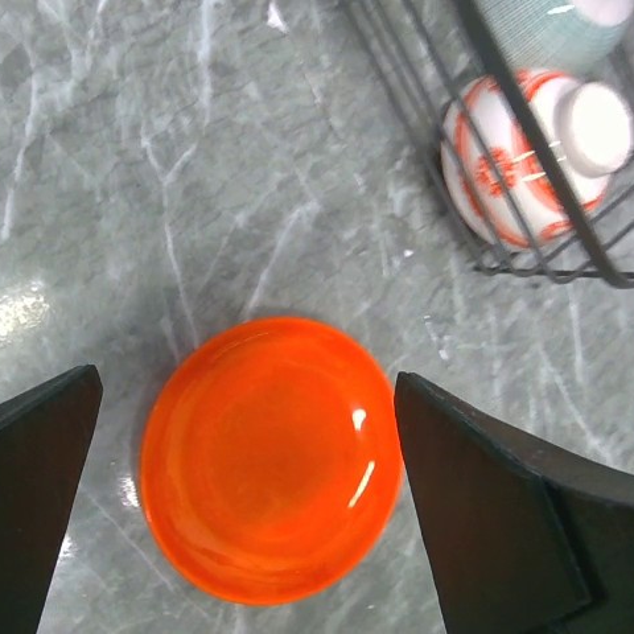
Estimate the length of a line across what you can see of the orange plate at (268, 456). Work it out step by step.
Physical size ≈ 14.9 cm
Edge pixels: (246, 322), (292, 601)
Size in the image = √((292 − 246)² + (601 − 322)²) = 283 px
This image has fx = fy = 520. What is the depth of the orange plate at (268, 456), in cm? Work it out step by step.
Depth = focal length × physical size / size in the image = 520 × 14.9 / 283 = 27.4 cm
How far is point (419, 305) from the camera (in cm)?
33.0
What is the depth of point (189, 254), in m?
0.278
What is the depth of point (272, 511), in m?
0.282
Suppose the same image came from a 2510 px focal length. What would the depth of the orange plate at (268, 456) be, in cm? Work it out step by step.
Depth = focal length × physical size / size in the image = 2510 × 14.9 / 283 = 132.2 cm
